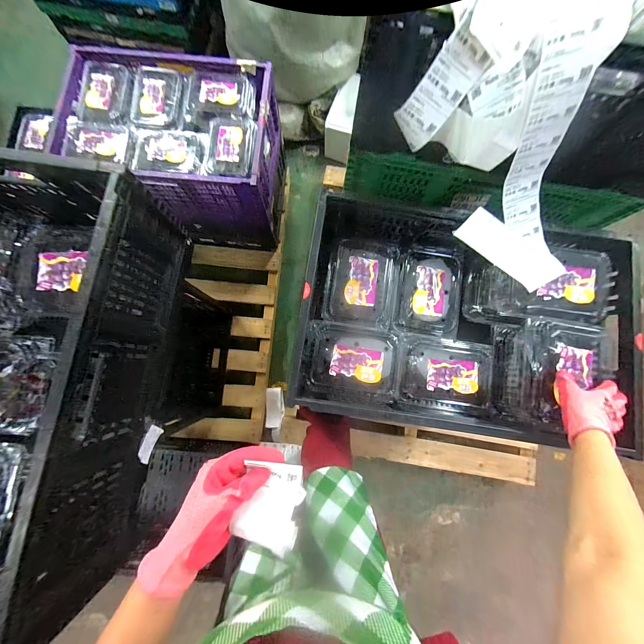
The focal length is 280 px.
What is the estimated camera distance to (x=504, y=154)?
0.414m

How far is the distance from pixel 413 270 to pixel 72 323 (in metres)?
0.595

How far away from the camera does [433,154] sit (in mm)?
551

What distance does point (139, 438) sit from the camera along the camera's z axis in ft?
1.572

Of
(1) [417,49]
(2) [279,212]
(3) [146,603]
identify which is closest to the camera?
(3) [146,603]

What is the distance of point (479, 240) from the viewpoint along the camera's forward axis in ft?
1.703

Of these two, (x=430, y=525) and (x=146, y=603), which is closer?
(x=146, y=603)

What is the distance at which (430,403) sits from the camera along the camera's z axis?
577mm

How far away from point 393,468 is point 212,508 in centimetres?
112.8

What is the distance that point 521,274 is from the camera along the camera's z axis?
510mm

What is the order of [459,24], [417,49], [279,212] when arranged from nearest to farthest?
[459,24] → [417,49] → [279,212]

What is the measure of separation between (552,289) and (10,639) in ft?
2.869

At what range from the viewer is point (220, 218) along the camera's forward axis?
942 mm

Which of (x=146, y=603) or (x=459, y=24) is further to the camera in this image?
(x=459, y=24)

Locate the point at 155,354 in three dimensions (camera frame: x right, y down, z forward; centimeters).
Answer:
(-30.2, 5.9, 50.7)

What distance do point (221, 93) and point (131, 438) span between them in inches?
35.53

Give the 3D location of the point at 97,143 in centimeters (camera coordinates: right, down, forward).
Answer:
(-59.6, -47.4, 74.2)

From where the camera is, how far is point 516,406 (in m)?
0.537

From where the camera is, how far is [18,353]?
0.432 meters

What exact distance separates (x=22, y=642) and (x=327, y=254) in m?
0.689

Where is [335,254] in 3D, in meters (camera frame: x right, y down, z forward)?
(0.030, -0.151, 0.629)

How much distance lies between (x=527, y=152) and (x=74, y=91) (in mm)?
1093

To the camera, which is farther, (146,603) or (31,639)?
(31,639)
